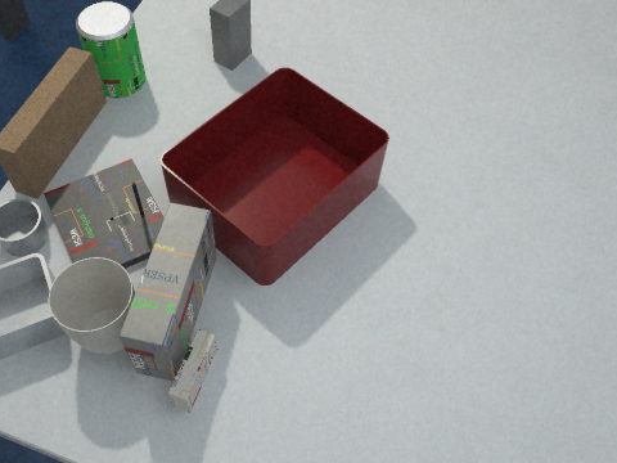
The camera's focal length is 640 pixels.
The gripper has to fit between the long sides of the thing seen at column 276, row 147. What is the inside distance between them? approximately 17.1 centimetres
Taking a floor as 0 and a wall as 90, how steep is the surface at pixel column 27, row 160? approximately 90°
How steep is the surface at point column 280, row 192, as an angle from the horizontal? approximately 0°
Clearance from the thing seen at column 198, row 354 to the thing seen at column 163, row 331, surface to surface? approximately 0.6 centimetres
